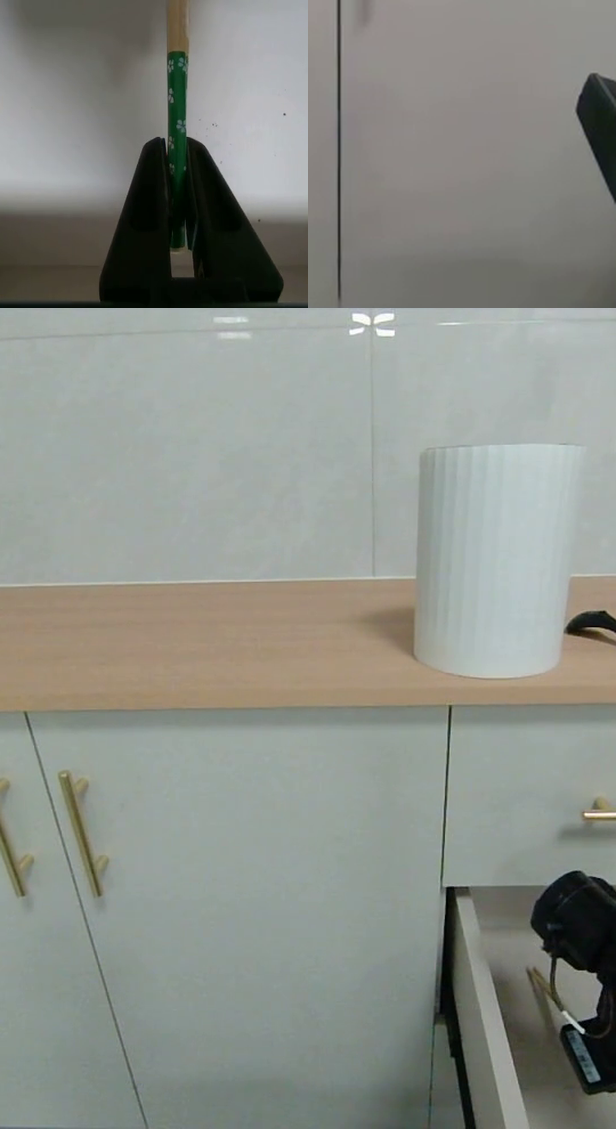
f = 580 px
### Depth to the point at (543, 307), please. I need it in metres. Number only.
0.789

### Which of the cupboard doors near (339, 29) and the point at (486, 111) is at the front, depth-wise?
cupboard doors near (339, 29)

### Camera distance of the point at (365, 33)? I need it in metres. Number only.
0.514

### Quick check: how far is the point at (486, 111) from the cupboard doors near (339, 29)? I need it in metres. Number only.
0.170

### camera to the point at (566, 13) distance pls
I need it in metres. Number only.
0.537

### Please tell me the depth of the point at (435, 250) as seen from the camera. I need it in metres. Number only.
0.699

### What is the depth value of the point at (490, 193)? I need it in metres. Number only.
0.655

### How far away does the point at (440, 65) sit from the point where this was shot? I need it in metres. Number only.
0.548

